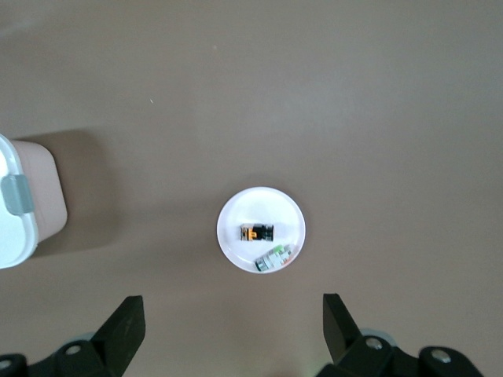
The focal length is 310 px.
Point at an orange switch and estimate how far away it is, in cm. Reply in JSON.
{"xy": [258, 233], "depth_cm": 61.4}
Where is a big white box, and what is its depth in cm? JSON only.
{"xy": [17, 206], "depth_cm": 49.0}
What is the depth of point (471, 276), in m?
0.658
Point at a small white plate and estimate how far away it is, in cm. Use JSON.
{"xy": [259, 203], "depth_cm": 64.2}
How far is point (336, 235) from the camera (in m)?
0.651
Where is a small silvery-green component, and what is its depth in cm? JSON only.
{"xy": [276, 258], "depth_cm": 62.9}
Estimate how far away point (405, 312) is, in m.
0.673
